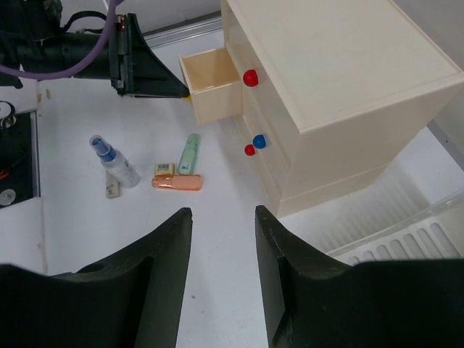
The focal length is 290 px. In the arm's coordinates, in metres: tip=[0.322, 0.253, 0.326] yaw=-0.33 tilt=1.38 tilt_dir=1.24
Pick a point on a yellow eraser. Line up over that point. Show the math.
Yellow eraser: pixel (167, 168)
Where the gripper would land: (232, 290)
Error right in the image ≈ -0.112 m
Error up in the image ≈ 0.194 m
Image right, in the arm's axes = (cos(yaw), sin(yaw)) = (cos(-0.33), sin(-0.33)) = (0.946, -0.324)
Image up, in the arm's axes = (-sin(yaw), cos(yaw)) = (0.324, 0.946)
Move = error right · image right + error up · image up = -0.112 · (0.946, -0.324) + 0.194 · (0.324, 0.946) = (-0.043, 0.220) m
New position = tip + move = (0.322, 0.253) + (-0.043, 0.220) = (0.279, 0.473) m
Distance to move = √((-0.043)² + 0.220²) = 0.224 m
Already lined up (within 0.02 m)? 0.224 ≥ 0.02, so no
